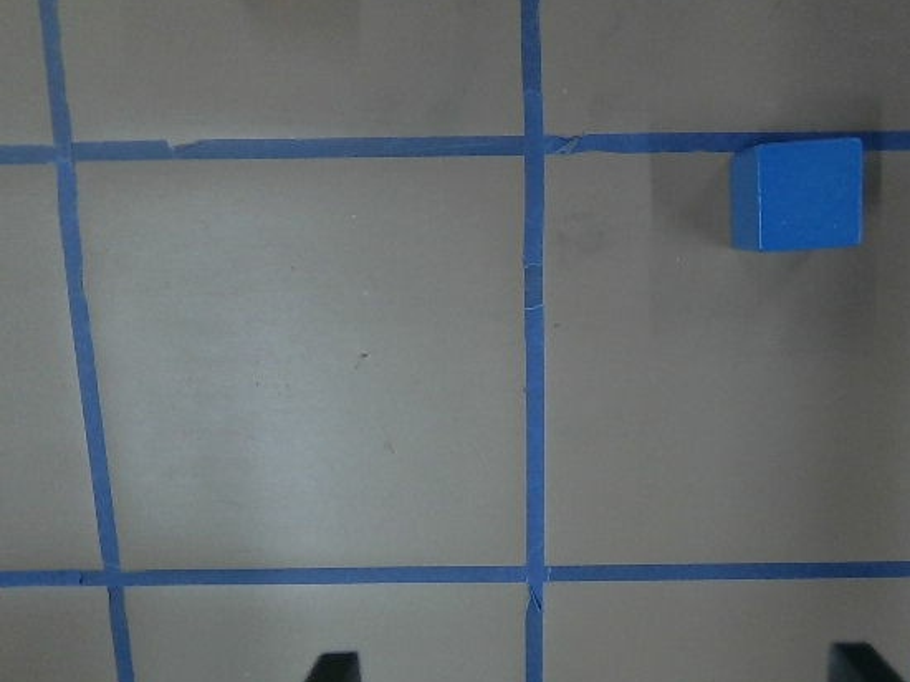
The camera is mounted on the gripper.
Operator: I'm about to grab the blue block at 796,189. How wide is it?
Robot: 6.2 centimeters.
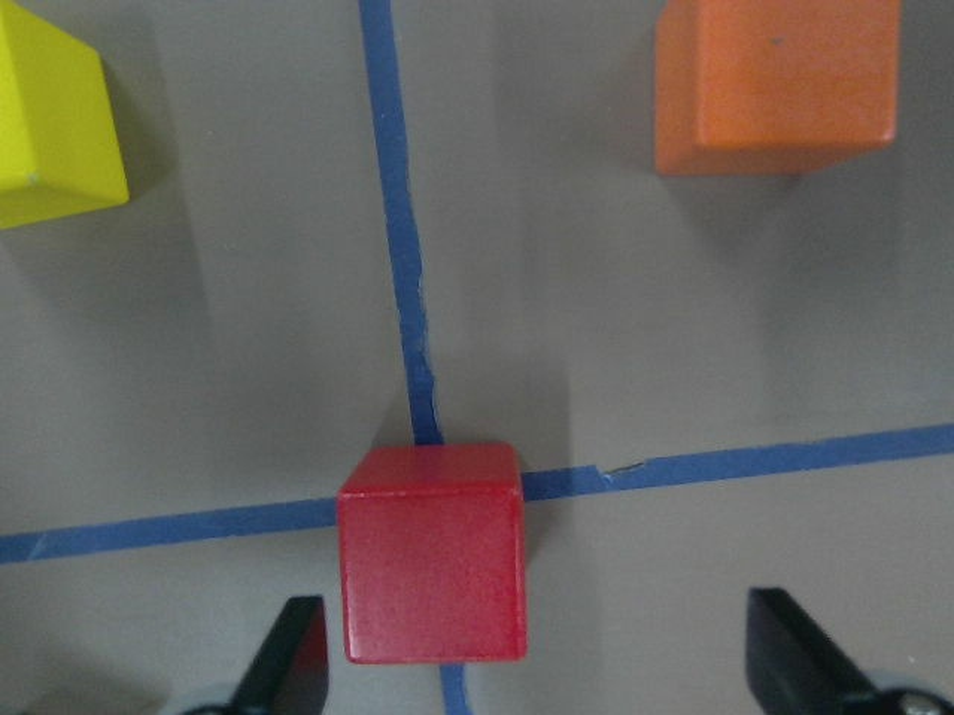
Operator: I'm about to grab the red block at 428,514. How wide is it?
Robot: 4.9 centimeters.
